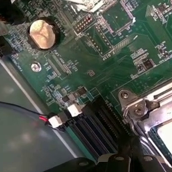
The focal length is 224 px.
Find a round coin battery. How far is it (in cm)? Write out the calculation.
Position in the image: (43, 33)
Edge pixels: (32, 23), (53, 45)
Size in pixels = sqrt((53 - 32)**2 + (45 - 23)**2) = 30 px
Real size ~ 2.1 cm
Depth = focal length * real size / size in pixels = 224 * 2.1 / 30 = 15.7 cm
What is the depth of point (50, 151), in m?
0.17
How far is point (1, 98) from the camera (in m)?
0.15
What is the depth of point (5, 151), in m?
0.14
